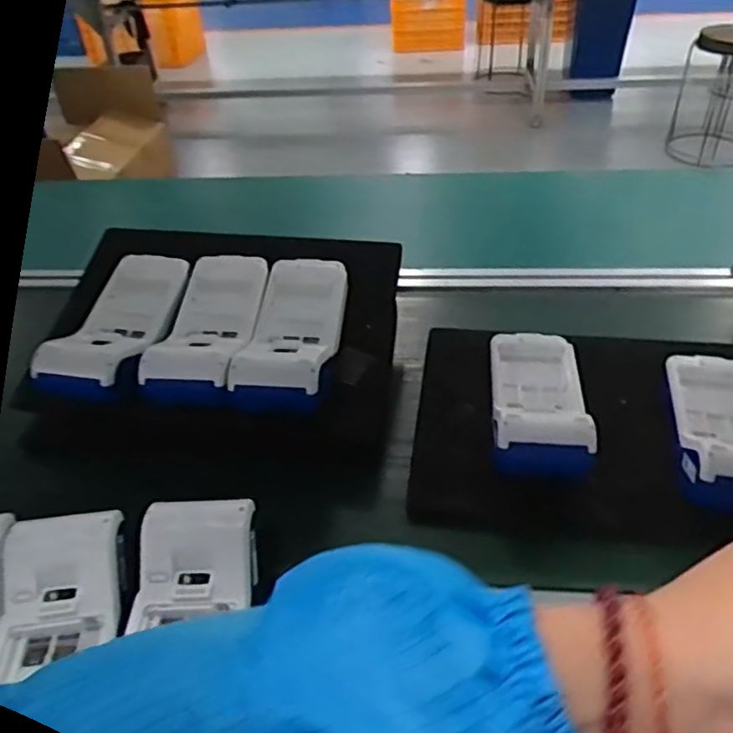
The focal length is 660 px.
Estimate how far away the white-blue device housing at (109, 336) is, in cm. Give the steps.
Edge pixels: (167, 257), (57, 395)
True size ≈ 17.2 cm
Size in pixels = √((167 − 57)² + (395 − 257)²) = 176 px
Depth = focal length × true size / size in pixels = 660 × 17.2 / 176 = 64.5 cm
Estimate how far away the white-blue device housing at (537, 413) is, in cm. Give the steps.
Edge pixels: (540, 333), (540, 477)
True size ≈ 13.1 cm
Size in pixels = 477 − 333 = 144 px
Depth = focal length × true size / size in pixels = 660 × 13.1 / 144 = 60.0 cm
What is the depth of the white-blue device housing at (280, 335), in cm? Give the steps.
Edge pixels: (316, 259), (261, 412)
True size ≈ 15.2 cm
Size in pixels = √((316 − 261)² + (412 − 259)²) = 163 px
Depth = focal length × true size / size in pixels = 660 × 15.2 / 163 = 61.5 cm
